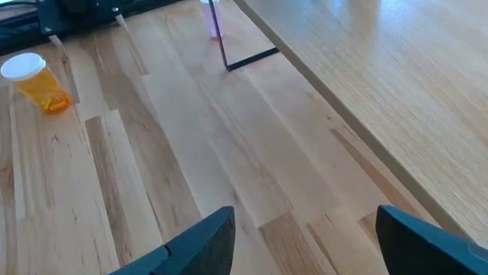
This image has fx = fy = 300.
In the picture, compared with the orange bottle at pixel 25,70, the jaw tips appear lower.
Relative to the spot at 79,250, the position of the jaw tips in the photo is higher.
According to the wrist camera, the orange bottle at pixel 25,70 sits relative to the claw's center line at 4cm up.
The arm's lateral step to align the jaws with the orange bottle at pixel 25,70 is 32cm to the left.
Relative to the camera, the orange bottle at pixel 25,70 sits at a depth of 35cm.
